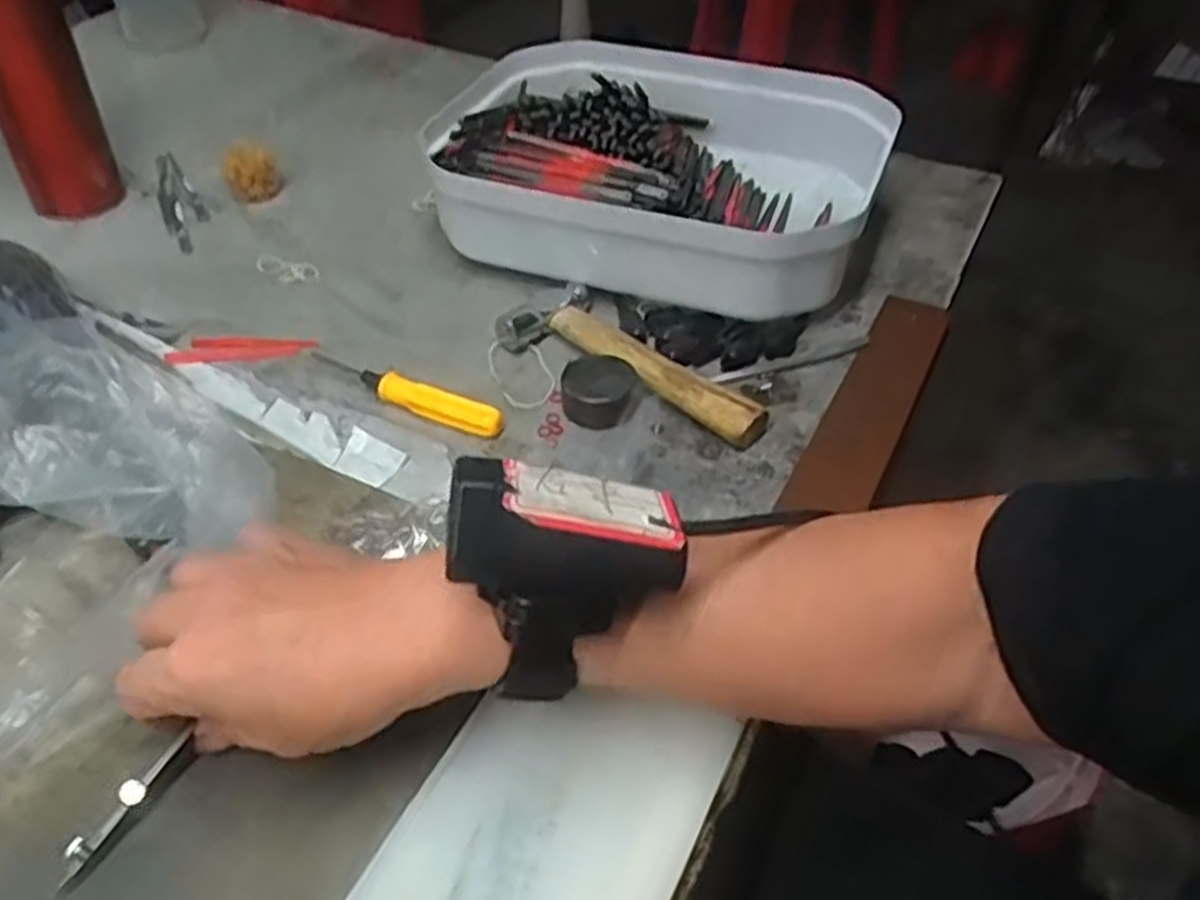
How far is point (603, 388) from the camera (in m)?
0.472
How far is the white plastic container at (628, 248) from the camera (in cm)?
60.0
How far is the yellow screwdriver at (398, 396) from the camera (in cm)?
48.9
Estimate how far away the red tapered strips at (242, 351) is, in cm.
52.2
